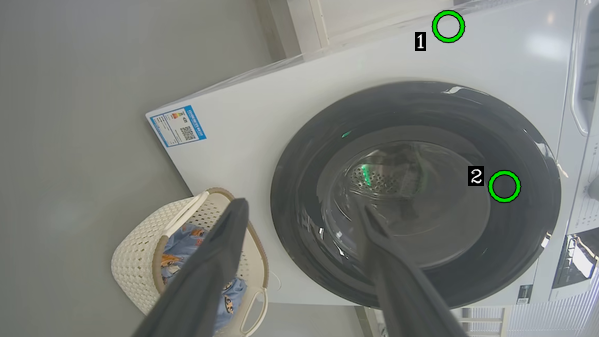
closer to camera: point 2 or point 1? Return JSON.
{"value": "point 1"}

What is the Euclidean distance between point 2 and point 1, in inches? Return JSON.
{"value_in": 10.2}

